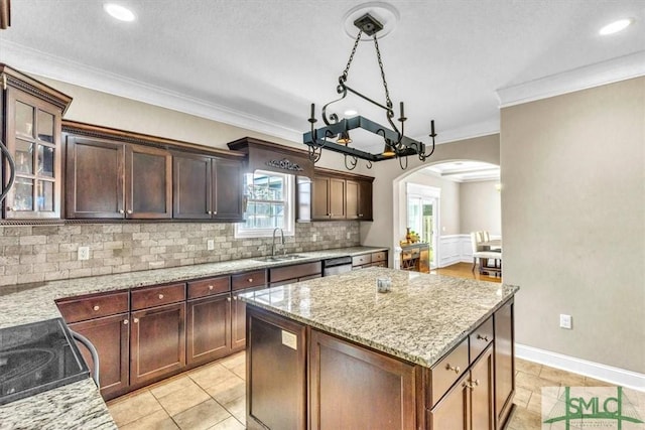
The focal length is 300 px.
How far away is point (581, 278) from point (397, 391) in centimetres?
264

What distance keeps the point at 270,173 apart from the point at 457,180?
7.39m

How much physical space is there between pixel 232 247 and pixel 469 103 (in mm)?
3325

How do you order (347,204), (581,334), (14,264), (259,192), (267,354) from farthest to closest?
1. (347,204)
2. (259,192)
3. (581,334)
4. (14,264)
5. (267,354)

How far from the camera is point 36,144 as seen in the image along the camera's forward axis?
80.1 inches

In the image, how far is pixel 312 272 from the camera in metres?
3.98

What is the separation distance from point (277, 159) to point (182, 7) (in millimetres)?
2045

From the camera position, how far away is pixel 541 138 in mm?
3045

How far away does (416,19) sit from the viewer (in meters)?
2.01

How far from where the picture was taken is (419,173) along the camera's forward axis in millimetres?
7613

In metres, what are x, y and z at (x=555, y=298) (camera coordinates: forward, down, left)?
(2.96, 0.82, -2.30)

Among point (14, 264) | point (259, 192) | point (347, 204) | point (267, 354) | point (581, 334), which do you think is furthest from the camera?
point (347, 204)

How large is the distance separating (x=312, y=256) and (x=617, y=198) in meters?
3.23

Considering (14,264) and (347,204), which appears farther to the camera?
(347,204)

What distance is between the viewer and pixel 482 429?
1.68 metres

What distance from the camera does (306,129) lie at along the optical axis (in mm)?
4535

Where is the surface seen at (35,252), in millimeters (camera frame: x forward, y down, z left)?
(2408, 298, 2295)

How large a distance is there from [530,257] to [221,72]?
3554 millimetres

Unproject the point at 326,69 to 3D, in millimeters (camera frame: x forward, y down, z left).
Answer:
(2688, -1296, -32)

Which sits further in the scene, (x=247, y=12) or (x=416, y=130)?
(x=416, y=130)

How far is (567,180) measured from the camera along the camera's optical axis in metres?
2.90

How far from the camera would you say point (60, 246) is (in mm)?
2523

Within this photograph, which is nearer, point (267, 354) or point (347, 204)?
point (267, 354)
